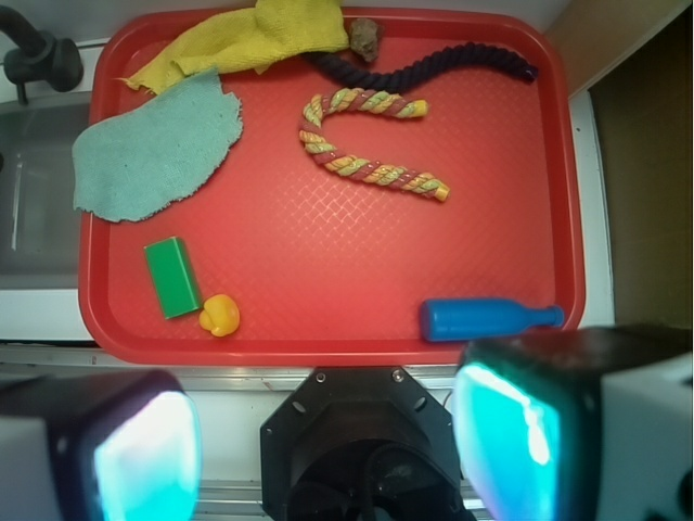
The camera's distance to the yellow rubber duck at [220, 317] comes out to 0.277 meters.
Pixel [362, 96] has a depth from the camera of 0.293 meters.
The distance from the camera to pixel [480, 73] is 0.305 meters.
Looking through the camera, pixel [323, 182] is about 0.297 meters away.
Looking through the camera, pixel [632, 36] is about 0.216 meters away.
